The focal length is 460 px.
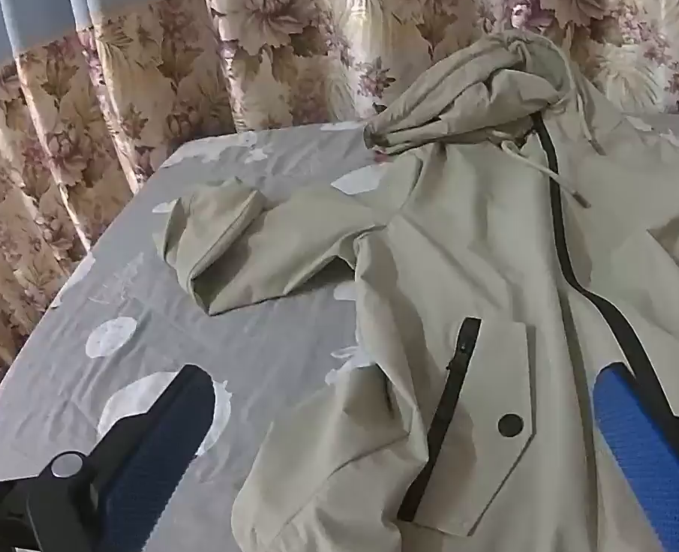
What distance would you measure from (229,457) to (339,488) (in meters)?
0.113

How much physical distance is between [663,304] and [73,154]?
95.9 cm

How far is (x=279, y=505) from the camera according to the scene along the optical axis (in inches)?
8.77

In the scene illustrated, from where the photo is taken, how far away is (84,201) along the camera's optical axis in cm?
84.5

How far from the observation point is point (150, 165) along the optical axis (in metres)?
0.737

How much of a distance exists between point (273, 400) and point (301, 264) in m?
0.126

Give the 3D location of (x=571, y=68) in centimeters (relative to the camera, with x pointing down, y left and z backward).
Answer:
(-26.0, -28.7, -48.8)

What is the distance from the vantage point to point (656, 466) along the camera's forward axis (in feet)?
0.229

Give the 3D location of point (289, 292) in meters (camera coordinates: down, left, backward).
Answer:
(0.015, 0.044, -0.412)

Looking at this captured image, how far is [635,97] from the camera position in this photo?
621 millimetres

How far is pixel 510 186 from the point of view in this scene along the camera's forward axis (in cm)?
43.4

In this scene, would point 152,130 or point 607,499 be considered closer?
point 607,499

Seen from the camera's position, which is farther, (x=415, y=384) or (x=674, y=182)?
(x=674, y=182)

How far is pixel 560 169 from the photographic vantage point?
17.86 inches

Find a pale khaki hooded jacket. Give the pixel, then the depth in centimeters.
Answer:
(496, 300), 31.7 centimeters

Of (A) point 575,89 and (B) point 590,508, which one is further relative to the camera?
(A) point 575,89

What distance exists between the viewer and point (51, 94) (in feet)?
2.324

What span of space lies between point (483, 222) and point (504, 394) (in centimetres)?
17.8
